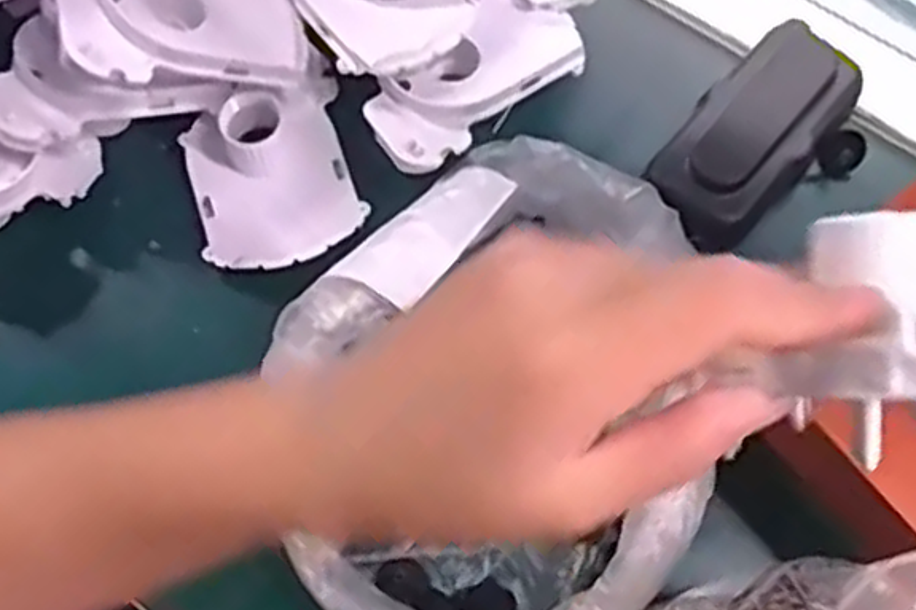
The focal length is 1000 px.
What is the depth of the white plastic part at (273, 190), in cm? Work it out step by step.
Edges: (196, 206), (368, 206)
Real size ≈ 7.3 cm
Apparent size = 368 - 196 = 172 px
Distance = focal length × real size / apparent size = 1000 × 7.3 / 172 = 42.4 cm
